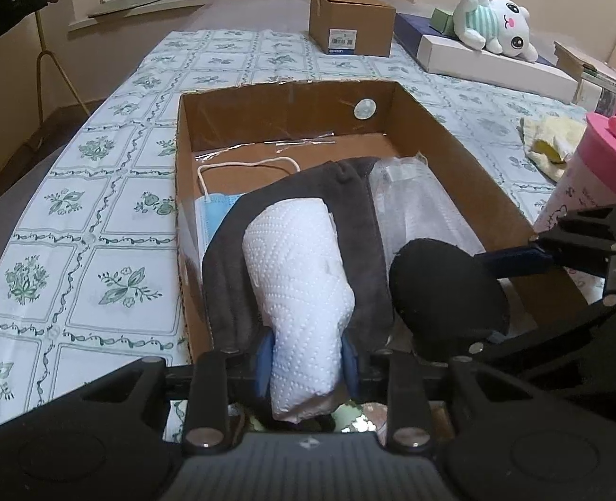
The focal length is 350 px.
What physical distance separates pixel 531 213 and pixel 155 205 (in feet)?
1.18

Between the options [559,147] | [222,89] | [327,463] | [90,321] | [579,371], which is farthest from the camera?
[559,147]

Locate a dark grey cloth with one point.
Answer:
(223, 276)

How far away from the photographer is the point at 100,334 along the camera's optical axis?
0.20 meters

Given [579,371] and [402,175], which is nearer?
[579,371]

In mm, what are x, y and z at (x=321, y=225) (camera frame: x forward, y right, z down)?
(183, 7, -13)

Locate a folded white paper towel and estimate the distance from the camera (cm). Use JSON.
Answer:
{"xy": [298, 281], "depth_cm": 15.5}

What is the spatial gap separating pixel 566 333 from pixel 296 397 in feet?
0.35

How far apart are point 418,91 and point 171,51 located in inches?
16.59

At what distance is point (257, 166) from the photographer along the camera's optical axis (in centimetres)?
30.9

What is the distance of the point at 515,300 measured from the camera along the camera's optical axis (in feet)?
0.70

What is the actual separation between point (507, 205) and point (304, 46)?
514 millimetres

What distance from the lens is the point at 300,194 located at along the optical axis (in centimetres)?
20.7

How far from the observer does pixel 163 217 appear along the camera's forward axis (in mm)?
268

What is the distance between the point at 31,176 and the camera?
35.7 centimetres

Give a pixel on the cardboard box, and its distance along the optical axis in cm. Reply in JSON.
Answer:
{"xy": [454, 144], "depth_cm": 25.9}

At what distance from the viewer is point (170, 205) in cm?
27.7

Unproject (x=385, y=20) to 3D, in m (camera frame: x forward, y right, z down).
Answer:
(0.519, 0.137, -0.407)

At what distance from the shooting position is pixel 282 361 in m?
0.13

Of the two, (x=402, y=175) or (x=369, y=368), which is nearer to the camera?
(x=369, y=368)
